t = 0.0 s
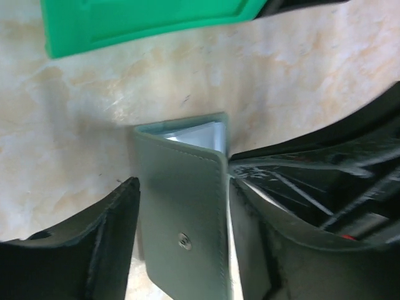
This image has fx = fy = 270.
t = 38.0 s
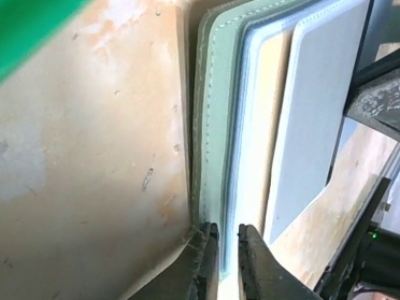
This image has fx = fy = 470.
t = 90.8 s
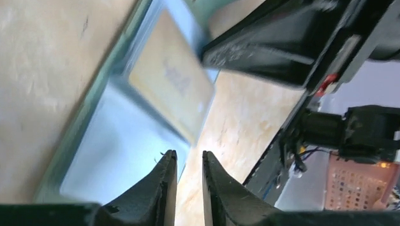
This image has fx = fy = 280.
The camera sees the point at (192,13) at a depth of 20.0 centimetres.
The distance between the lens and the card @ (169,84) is 18.0 centimetres.
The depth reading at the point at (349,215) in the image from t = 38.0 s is 39.6 centimetres.
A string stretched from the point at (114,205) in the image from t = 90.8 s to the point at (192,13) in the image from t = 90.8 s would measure 15.9 centimetres.
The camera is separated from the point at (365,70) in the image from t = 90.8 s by 71.4 centimetres.
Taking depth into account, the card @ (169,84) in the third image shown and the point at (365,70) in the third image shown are 69.6 centimetres apart.
